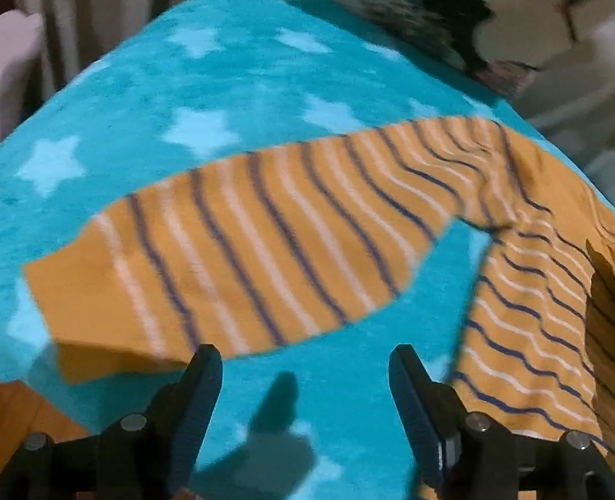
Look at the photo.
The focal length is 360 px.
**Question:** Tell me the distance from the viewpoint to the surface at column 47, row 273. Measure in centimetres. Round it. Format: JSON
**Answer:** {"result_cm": 15}

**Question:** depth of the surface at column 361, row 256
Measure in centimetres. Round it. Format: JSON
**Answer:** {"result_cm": 22}

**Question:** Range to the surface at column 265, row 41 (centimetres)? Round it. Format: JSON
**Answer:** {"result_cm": 31}

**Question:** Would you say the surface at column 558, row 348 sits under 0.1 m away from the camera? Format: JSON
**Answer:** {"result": false}

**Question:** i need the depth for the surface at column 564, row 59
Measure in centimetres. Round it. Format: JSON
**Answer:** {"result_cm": 35}

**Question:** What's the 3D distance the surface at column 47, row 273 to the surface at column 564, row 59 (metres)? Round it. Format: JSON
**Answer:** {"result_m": 0.60}

